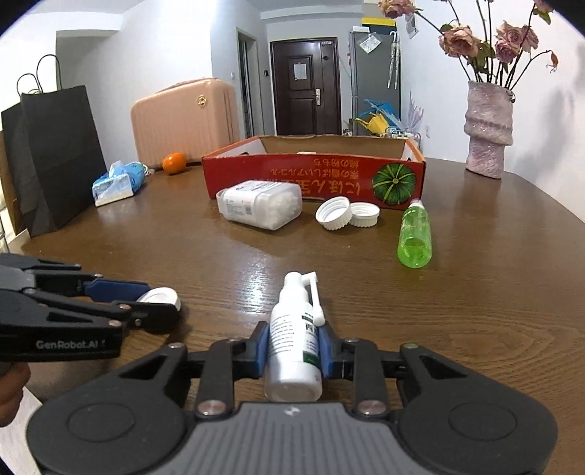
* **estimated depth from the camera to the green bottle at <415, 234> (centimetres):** 23
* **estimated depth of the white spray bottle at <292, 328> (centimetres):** 13
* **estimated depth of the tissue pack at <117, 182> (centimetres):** 48
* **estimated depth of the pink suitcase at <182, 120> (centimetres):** 61
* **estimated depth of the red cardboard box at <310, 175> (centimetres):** 35
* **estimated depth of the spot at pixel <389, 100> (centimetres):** 252
